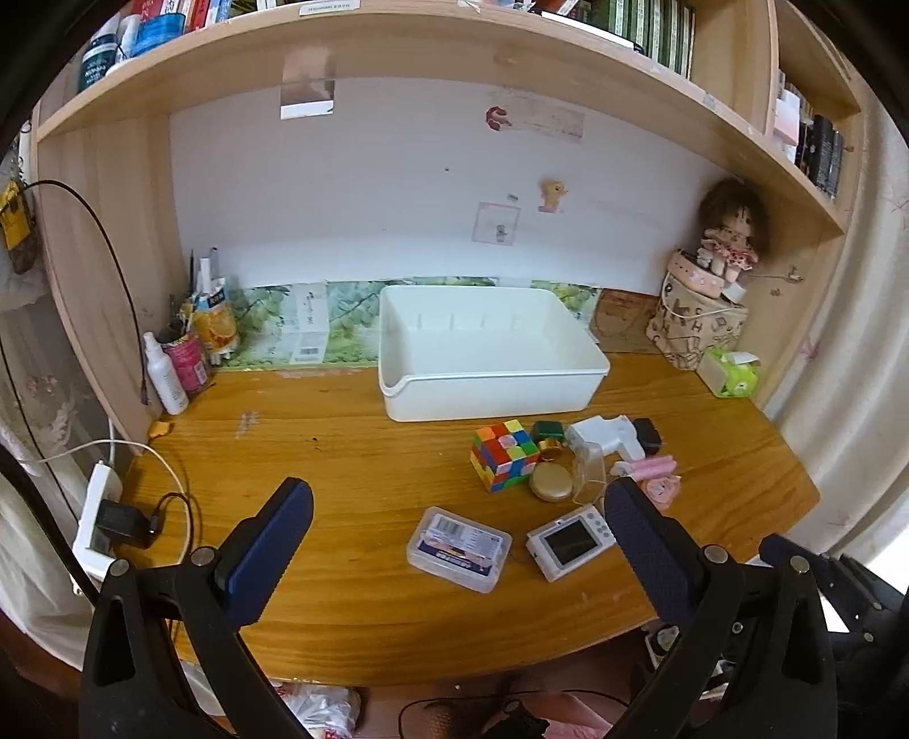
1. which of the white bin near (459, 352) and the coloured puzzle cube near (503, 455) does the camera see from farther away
The white bin, by depth.
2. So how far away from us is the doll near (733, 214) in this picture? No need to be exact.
About 48cm from the camera.
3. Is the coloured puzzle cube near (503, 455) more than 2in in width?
Yes.
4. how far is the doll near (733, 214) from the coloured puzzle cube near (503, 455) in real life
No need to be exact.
Approximately 67cm.
